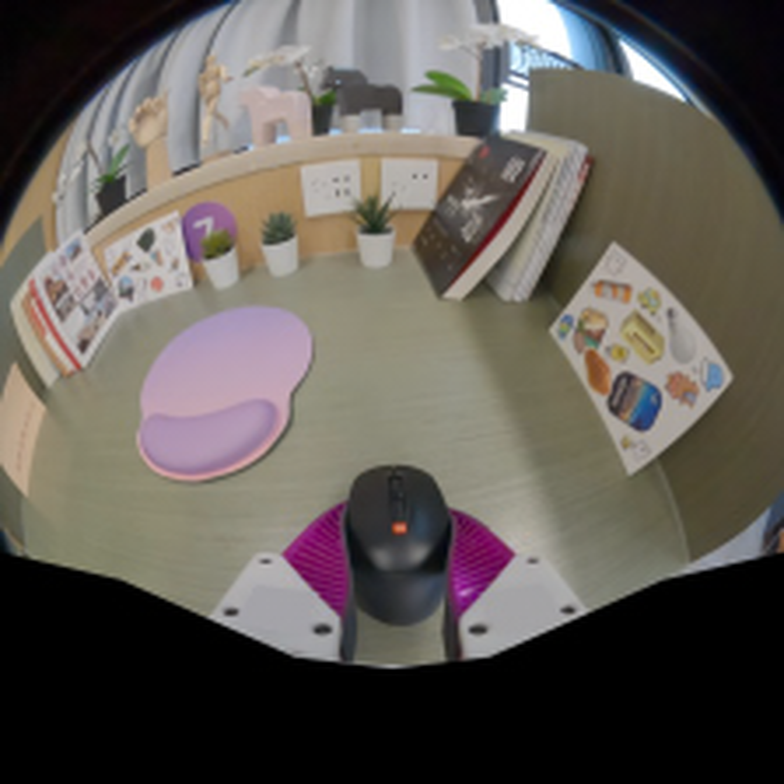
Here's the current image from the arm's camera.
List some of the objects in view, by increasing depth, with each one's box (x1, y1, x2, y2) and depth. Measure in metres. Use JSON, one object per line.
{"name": "purple mouse pad", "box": [136, 308, 312, 483], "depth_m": 0.280}
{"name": "black book", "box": [413, 136, 556, 301], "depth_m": 0.305}
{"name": "small potted succulent", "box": [203, 231, 238, 290], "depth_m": 0.383}
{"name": "white wall socket", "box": [301, 161, 360, 217], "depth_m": 0.385}
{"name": "small potted succulent", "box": [262, 214, 298, 276], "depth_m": 0.394}
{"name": "white wall socket", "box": [382, 158, 438, 210], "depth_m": 0.399}
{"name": "small potted succulent", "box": [354, 196, 396, 270], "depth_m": 0.403}

